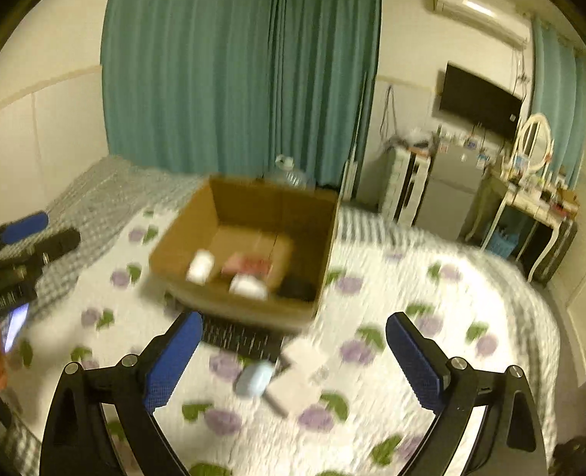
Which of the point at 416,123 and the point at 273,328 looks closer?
the point at 273,328

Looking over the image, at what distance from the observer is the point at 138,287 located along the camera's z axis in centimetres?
33.8

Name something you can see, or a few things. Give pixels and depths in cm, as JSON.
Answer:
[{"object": "white box", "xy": [300, 374], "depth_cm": 25.8}, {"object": "black cylinder", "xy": [276, 405], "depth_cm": 22.9}]

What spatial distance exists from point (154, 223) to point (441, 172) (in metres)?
1.666

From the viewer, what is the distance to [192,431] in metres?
0.184

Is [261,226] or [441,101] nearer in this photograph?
[261,226]

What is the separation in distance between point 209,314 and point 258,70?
6.616 feet

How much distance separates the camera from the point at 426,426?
0.182 metres

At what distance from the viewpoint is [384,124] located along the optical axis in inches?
67.20

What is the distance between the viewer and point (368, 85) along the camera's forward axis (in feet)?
5.273

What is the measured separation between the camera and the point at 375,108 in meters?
1.667

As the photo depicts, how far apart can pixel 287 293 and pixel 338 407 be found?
0.592 feet

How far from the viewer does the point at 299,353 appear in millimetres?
280

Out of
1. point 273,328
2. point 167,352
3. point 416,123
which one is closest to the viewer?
point 167,352

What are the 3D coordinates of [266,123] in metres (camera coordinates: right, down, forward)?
(-0.253, -1.079, 2.038)

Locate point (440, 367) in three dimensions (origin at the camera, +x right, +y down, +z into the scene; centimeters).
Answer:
(5.0, 4.4, 6.0)

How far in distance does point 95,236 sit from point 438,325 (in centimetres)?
69.1

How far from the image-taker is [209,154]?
1465 millimetres
